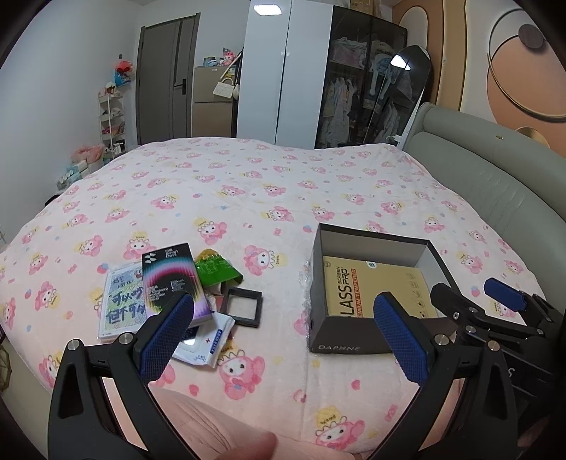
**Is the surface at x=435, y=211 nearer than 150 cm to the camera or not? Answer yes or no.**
Yes

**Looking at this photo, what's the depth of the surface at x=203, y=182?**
Approximately 75.5 cm

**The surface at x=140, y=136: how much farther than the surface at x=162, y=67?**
Approximately 51.3 cm

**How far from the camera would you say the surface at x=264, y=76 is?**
Approximately 163.3 cm

